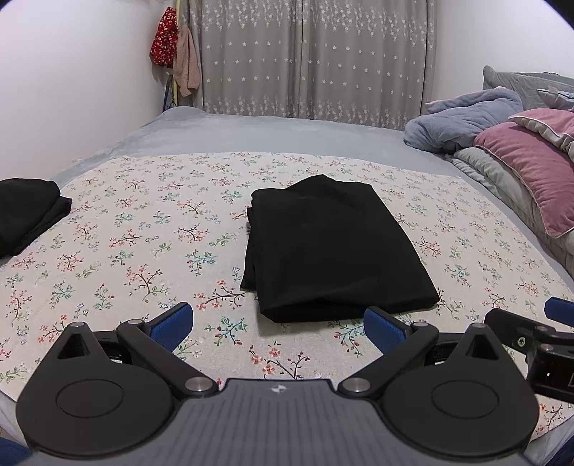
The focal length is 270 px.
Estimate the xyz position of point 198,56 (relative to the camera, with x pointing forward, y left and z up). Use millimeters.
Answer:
(1878, 719, 1649)

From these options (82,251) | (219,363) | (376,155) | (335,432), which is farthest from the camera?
(376,155)

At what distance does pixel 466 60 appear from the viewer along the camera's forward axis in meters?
1.404

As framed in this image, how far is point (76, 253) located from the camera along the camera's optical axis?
33.3 cm

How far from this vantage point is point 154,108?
70.00 inches

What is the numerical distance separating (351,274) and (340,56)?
2.309m

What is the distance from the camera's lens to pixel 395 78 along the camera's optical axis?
191.8cm

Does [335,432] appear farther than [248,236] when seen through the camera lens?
No

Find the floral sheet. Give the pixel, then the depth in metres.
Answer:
[136, 229], 0.398 metres

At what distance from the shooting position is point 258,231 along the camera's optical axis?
356 millimetres

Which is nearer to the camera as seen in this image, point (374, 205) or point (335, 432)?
point (335, 432)

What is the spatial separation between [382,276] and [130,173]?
61.1 cm

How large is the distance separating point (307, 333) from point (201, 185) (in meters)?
0.401

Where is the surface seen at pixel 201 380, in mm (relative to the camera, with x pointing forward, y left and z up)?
(61, 20, -35)

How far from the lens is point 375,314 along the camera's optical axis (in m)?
0.124

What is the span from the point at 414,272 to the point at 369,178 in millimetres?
363

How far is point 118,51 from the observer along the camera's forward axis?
117.7cm

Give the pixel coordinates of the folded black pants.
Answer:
(334, 247)

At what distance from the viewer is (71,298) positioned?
25.9 cm
